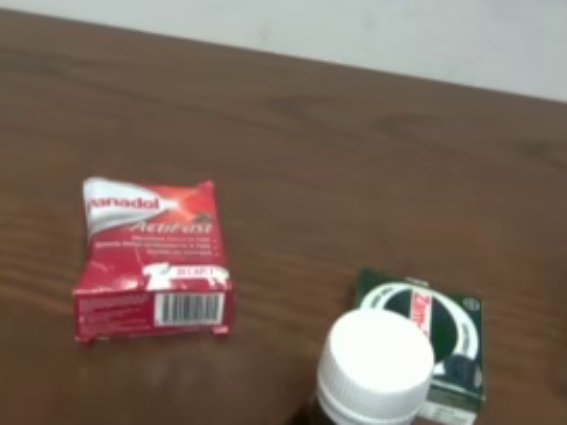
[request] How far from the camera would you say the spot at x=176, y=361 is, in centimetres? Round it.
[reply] roughly 31 cm
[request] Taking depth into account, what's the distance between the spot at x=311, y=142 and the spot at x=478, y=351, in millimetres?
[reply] roughly 225 mm
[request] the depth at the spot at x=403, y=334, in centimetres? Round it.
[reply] roughly 19 cm
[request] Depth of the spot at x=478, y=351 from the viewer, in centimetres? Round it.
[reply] roughly 31 cm
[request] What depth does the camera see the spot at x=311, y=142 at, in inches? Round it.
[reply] roughly 19 in
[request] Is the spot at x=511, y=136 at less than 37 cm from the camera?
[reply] no
